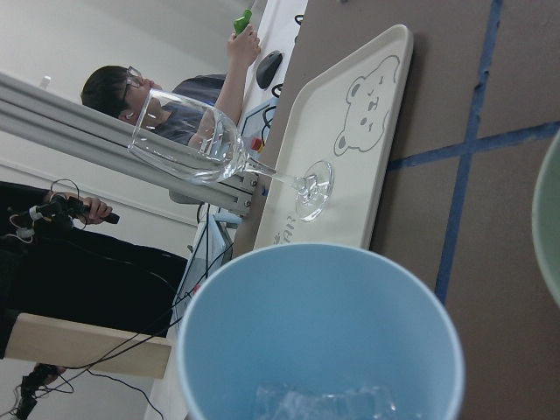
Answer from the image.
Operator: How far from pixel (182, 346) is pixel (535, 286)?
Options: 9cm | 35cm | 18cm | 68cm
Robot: 18cm
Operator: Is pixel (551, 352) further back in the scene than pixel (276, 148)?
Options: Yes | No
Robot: No
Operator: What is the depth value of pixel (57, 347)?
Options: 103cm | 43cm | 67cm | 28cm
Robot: 103cm
